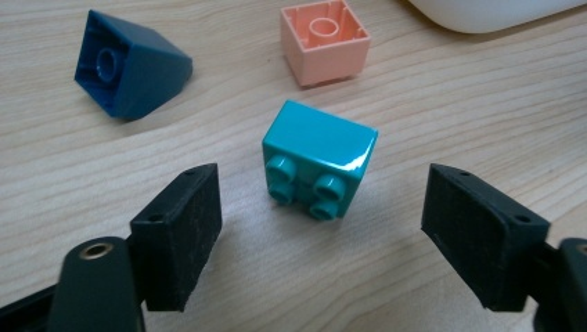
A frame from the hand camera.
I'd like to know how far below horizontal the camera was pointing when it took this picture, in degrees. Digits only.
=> 60
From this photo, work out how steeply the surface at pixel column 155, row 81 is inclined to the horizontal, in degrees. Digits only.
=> 89
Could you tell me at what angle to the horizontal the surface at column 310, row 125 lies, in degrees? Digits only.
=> 1
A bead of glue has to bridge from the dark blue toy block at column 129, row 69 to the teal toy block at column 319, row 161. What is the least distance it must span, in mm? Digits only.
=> 59
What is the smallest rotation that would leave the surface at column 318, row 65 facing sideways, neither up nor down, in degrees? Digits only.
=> 1
